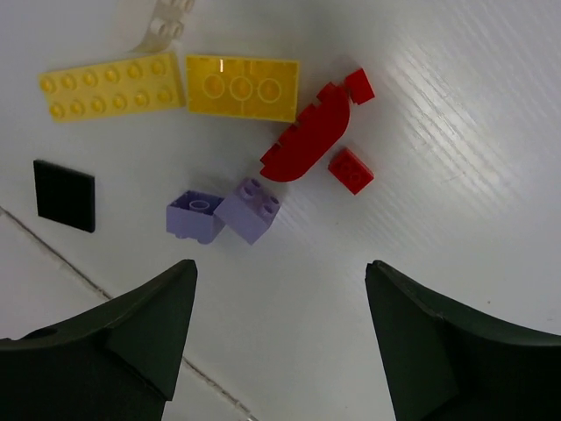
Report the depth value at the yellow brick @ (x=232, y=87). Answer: 18.9 cm
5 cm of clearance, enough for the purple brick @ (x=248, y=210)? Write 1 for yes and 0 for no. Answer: 1
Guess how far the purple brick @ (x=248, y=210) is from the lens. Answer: 20.5 cm
